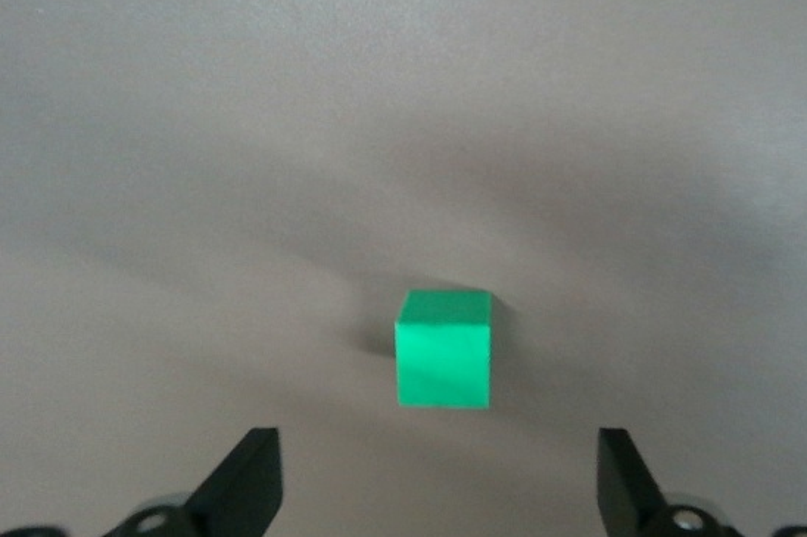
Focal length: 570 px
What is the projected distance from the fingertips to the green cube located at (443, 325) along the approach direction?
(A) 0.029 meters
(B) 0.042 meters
B
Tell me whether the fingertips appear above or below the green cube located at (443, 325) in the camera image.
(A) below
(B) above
A
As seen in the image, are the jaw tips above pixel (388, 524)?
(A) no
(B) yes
B
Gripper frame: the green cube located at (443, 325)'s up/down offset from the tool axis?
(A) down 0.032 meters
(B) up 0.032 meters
B
